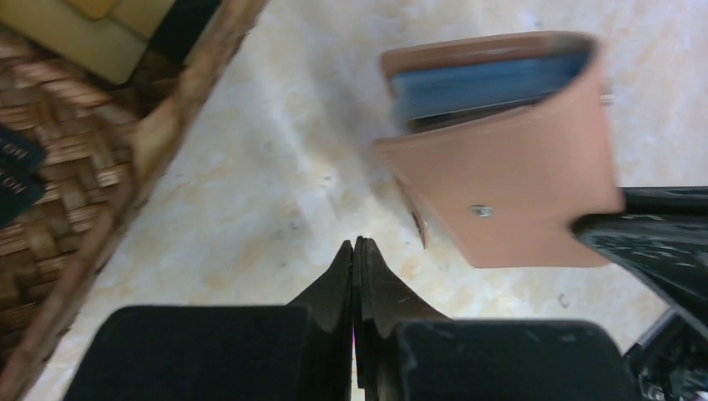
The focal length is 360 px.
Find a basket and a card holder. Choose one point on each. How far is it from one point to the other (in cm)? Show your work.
Basket: at (111, 146), depth ≈ 13.4 cm
Card holder: at (505, 173), depth ≈ 12.6 cm
Difference in the image plane ≈ 14.5 cm
Depth difference = 13.4 - 12.6 = 0.8 cm
Distance = √(difference in the image plane² + depth difference²) = √(14.5² + 0.8²) = 14.5 cm
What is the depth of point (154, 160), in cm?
7.4
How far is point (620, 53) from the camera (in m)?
0.260
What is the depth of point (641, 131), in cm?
28.7
